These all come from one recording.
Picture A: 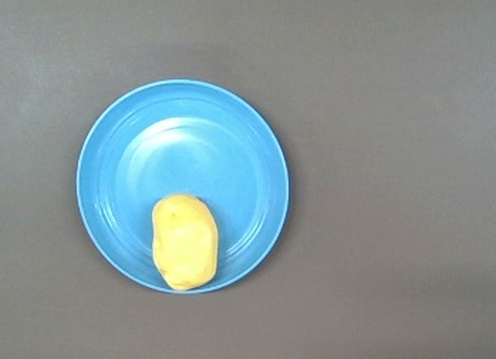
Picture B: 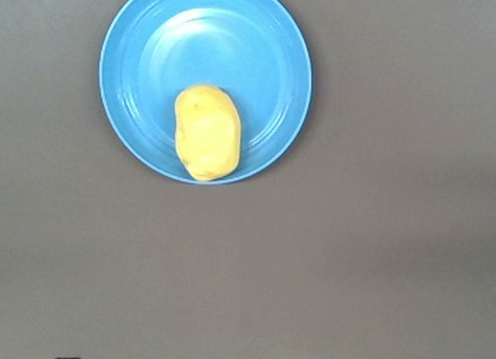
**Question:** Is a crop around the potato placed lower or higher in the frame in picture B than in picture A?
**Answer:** higher

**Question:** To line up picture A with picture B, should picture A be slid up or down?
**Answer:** up

